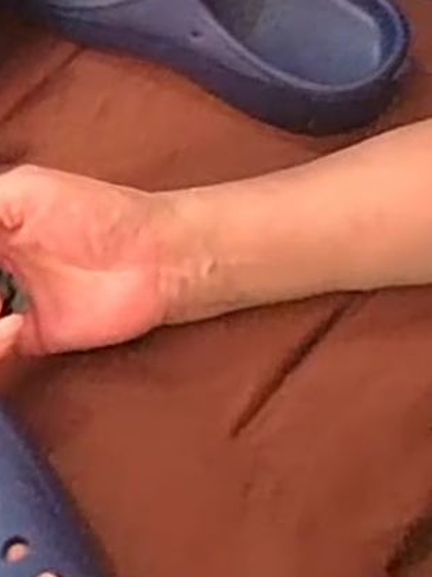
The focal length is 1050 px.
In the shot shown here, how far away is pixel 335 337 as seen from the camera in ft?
1.545

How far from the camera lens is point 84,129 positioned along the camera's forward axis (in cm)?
52.2

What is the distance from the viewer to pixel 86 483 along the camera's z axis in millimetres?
455

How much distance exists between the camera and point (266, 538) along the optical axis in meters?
0.440

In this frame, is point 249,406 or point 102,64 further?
point 102,64

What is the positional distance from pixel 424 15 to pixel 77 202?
0.242 metres

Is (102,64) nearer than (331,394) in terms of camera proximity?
No

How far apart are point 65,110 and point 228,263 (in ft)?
0.470

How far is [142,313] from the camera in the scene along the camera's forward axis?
438mm

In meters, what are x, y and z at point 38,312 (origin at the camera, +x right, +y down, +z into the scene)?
(-0.074, 0.010, 0.443)

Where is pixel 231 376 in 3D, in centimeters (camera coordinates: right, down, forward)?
(0.6, 3.7, 46.0)

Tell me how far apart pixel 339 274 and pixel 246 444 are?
0.081m

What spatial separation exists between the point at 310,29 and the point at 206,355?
17.4 centimetres

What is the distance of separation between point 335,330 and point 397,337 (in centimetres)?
2.7

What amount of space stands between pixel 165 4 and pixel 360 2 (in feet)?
0.326

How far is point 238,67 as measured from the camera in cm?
49.5

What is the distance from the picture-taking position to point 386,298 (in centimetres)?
47.4

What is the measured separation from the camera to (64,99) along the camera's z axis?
0.526m

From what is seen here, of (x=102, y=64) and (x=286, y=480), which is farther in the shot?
(x=102, y=64)

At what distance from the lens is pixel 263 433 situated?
1.480 ft

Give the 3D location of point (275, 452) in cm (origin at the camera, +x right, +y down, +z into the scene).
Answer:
(2.4, 6.6, 44.8)
